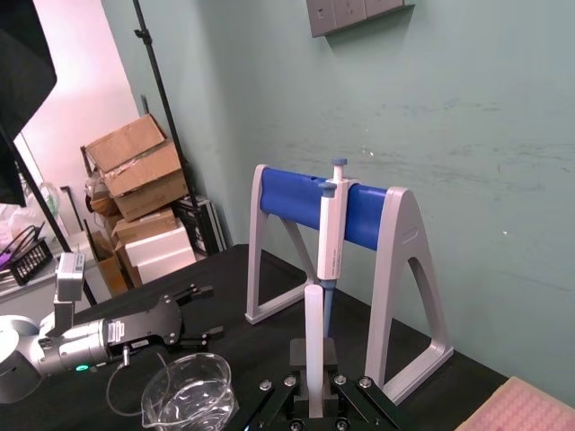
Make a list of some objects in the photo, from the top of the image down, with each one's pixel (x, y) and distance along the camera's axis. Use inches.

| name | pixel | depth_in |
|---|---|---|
| black light stand | [143, 33] | 39.6 |
| black softbox | [28, 75] | 41.2 |
| cardboard box | [109, 152] | 66.7 |
| cardboard box | [162, 160] | 70.7 |
| cardboard box | [153, 196] | 72.3 |
| cardboard box | [164, 220] | 70.9 |
| blue pipette stand | [388, 223] | 14.4 |
| white box | [138, 252] | 69.2 |
| cardboard box | [121, 254] | 70.9 |
| black plastic basket | [28, 262] | 46.8 |
| cardboard box | [110, 268] | 85.6 |
| white box | [153, 269] | 71.3 |
| clear glass beaker | [194, 391] | 16.0 |

